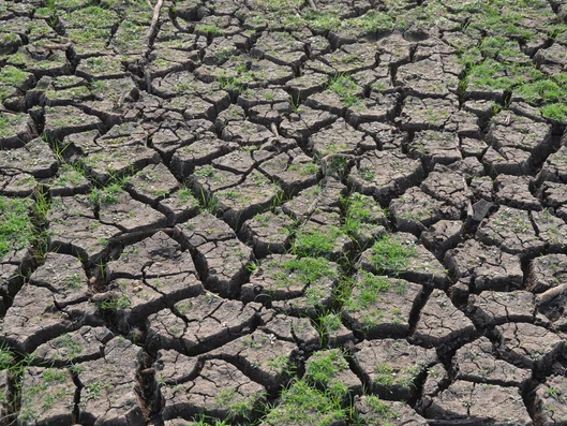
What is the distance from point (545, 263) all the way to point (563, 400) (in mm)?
924

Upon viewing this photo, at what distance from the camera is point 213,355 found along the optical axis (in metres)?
3.97

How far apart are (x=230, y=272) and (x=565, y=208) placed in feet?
6.66

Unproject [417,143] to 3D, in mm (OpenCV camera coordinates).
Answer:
(881, -458, 5393)

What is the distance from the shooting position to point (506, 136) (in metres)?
5.44

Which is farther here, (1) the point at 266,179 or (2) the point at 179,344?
(1) the point at 266,179

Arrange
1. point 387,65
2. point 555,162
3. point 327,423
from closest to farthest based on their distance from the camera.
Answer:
1. point 327,423
2. point 555,162
3. point 387,65

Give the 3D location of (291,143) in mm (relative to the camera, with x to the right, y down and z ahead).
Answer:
(49, -458, 5402)

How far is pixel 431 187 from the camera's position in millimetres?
5025

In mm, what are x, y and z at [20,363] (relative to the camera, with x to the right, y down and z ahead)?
(-1252, 716, 3943)

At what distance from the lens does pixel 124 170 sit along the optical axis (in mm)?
5150

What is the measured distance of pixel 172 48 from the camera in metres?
6.41

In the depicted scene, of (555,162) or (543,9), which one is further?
(543,9)

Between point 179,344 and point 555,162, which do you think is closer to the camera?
point 179,344

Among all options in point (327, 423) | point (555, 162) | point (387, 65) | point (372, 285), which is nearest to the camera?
point (327, 423)

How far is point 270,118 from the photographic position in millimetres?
5651

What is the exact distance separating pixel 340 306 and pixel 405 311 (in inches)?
13.4

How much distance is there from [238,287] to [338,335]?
641 mm

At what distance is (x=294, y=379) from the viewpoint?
153 inches

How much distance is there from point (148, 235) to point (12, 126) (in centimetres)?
151

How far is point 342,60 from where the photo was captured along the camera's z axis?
6.30 meters

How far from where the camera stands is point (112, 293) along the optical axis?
14.0 ft

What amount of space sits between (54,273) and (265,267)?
1.13 meters
